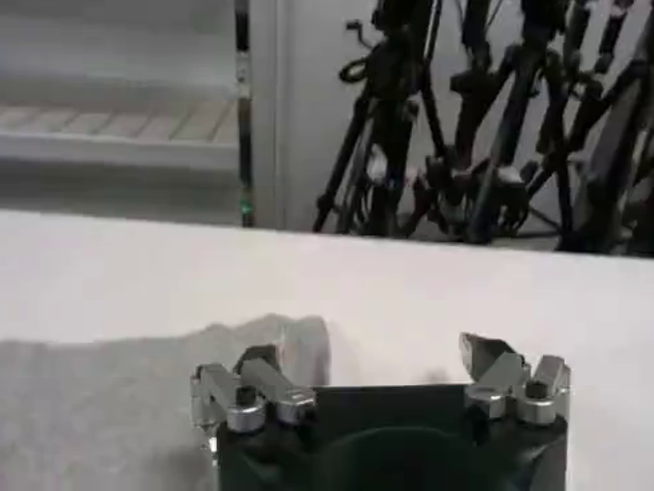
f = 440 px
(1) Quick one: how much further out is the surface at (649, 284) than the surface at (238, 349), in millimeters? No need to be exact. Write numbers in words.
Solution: Seventy-six millimetres
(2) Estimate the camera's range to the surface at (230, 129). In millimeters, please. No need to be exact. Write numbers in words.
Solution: Eight hundred four millimetres
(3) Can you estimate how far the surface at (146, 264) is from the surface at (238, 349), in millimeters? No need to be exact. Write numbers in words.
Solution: One hundred four millimetres
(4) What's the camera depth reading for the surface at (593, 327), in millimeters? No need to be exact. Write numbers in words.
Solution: Two hundred sixty-eight millimetres
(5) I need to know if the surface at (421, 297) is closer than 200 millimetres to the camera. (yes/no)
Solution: No
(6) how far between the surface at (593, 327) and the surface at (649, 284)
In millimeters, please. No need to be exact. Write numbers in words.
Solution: Ninety-one millimetres
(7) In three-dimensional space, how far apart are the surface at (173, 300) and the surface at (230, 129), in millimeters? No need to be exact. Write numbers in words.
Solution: Five hundred eighty-eight millimetres
